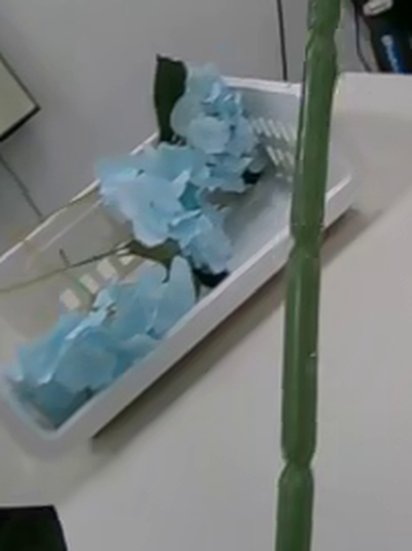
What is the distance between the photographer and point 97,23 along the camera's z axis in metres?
2.303

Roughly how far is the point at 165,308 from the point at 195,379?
0.062 meters

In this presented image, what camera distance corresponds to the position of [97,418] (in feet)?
2.196

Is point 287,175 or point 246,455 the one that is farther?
point 287,175

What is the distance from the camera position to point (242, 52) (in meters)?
2.456

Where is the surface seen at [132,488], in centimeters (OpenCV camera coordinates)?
(-5.1, 15.0, 62.3)

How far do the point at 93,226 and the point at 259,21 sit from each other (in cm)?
174.3

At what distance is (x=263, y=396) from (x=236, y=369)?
53mm

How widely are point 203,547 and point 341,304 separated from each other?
0.662 feet

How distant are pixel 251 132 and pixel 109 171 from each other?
5.84 inches

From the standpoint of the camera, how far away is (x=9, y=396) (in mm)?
667

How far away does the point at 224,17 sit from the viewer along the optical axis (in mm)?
2408

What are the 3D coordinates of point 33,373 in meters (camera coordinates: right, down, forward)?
(-0.134, 0.074, 0.678)

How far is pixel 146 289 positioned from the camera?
67.5cm

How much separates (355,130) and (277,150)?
3.81 inches

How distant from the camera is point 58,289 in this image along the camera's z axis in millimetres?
900

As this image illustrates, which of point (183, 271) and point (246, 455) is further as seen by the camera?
point (183, 271)

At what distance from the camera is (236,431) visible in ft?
1.939

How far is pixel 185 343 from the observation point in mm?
676

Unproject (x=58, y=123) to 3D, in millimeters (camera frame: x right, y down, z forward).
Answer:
(-424, -440, 2343)
